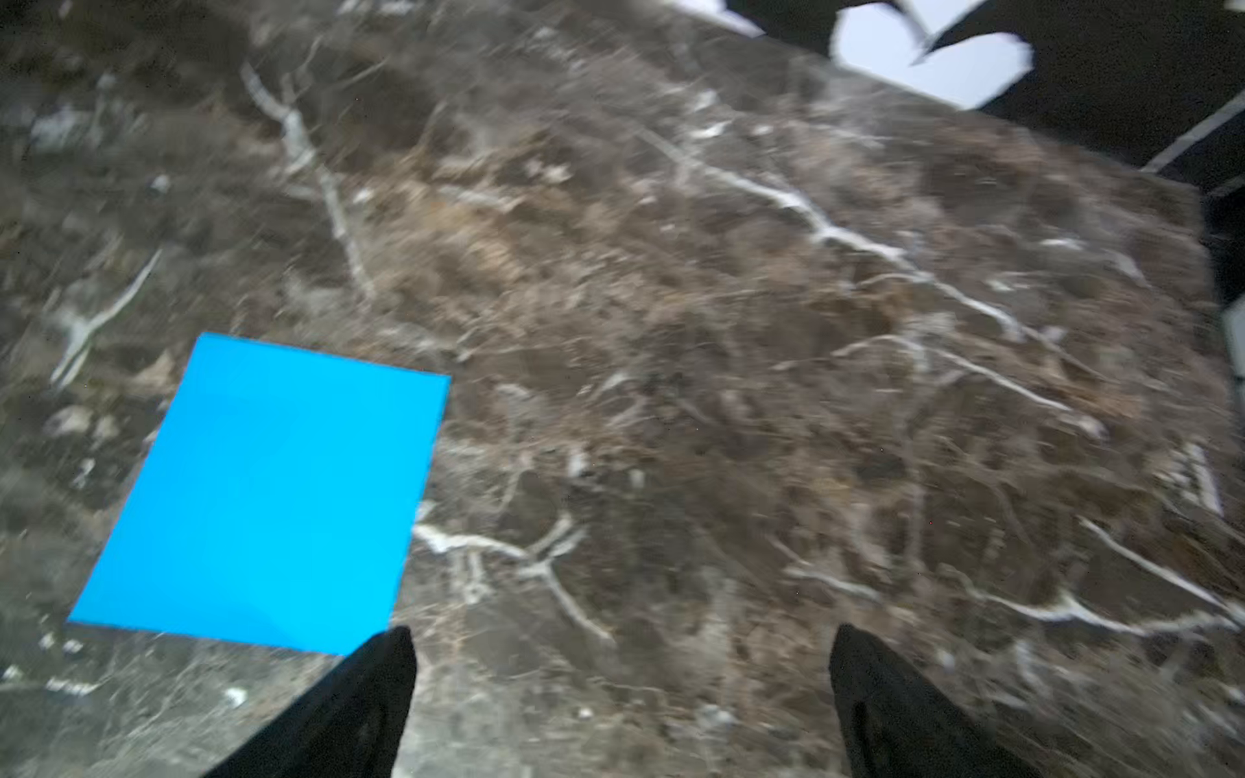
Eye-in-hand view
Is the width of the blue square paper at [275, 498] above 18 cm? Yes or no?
no
